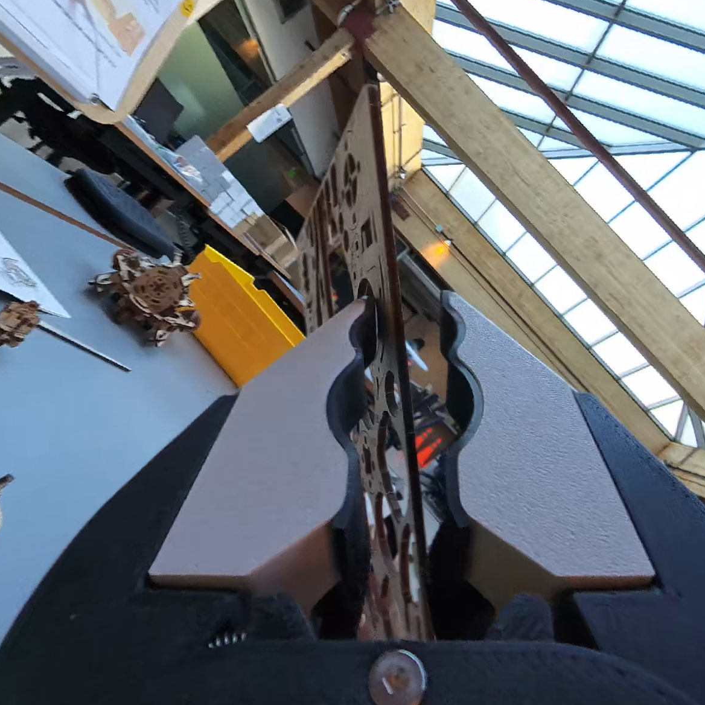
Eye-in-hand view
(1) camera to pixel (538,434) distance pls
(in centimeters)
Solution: 8 centimeters
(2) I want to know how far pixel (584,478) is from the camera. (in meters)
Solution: 0.07 meters
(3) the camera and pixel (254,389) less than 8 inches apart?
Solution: Yes
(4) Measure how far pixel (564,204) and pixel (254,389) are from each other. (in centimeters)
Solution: 512 centimeters
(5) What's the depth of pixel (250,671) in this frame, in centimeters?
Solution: 5 centimeters
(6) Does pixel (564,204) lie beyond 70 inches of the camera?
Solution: Yes
